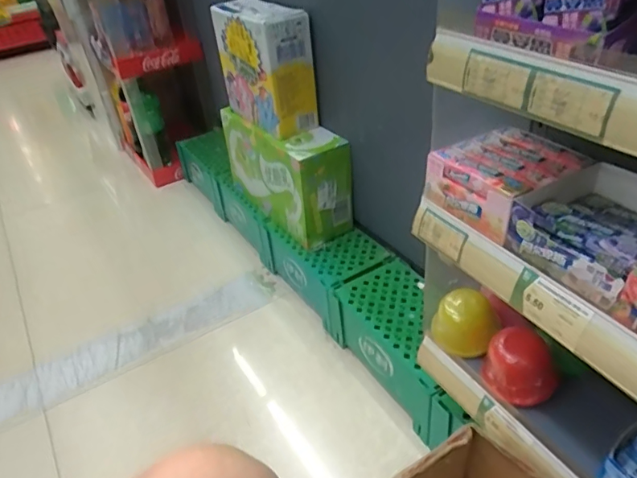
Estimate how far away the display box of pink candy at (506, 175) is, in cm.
52.1
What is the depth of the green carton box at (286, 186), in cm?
108.9
